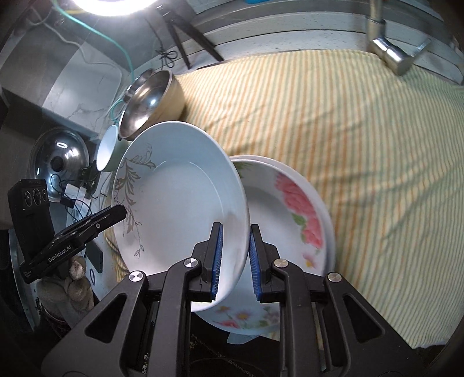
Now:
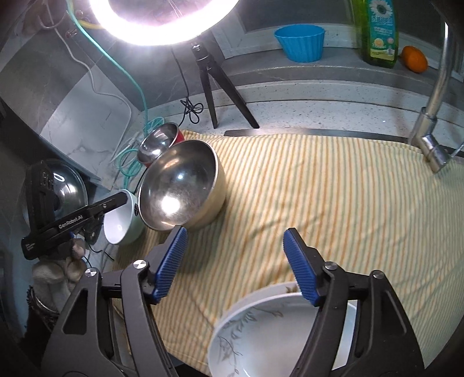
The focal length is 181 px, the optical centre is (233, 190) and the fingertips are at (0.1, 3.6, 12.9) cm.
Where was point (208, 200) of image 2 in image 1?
[161, 103]
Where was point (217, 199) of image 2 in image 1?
[171, 103]
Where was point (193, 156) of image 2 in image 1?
[158, 83]
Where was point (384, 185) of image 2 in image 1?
[331, 81]
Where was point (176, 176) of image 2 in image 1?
[150, 103]
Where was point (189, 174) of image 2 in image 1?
[158, 98]
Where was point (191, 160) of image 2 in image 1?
[157, 87]
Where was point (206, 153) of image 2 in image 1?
[165, 77]
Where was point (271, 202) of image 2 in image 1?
[220, 105]
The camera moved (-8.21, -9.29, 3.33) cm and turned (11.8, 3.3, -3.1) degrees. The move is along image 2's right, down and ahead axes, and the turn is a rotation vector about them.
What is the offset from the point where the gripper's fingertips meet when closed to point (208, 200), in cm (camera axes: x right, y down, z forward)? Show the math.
In image 1: (161, 103)
Lens distortion: too large to triangulate
Depth by eye ≈ 20.1 cm
Right of the camera = (x − centre x) × depth ÷ focal length = (208 − 233) × 20.1 ÷ 181 = -2.8 cm
Down from the camera = (y − centre y) × depth ÷ focal length = (200 − 190) × 20.1 ÷ 181 = 1.1 cm
Offset = (right, down, depth) − fingertips = (-2.8, 1.1, 20.1) − (0.1, 3.6, 12.9) = (-2.9, -2.5, 7.2) cm
Between the fingers? no
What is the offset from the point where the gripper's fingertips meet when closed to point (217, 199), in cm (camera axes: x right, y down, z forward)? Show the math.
In image 1: (171, 103)
Lens distortion: too large to triangulate
Depth by eye ≈ 21.8 cm
Right of the camera = (x − centre x) × depth ÷ focal length = (217 − 233) × 21.8 ÷ 181 = -1.9 cm
Down from the camera = (y − centre y) × depth ÷ focal length = (199 − 190) × 21.8 ÷ 181 = 1.1 cm
Offset = (right, down, depth) − fingertips = (-1.9, 1.1, 21.8) − (0.1, 3.6, 12.9) = (-2.0, -2.5, 8.9) cm
Between the fingers? no
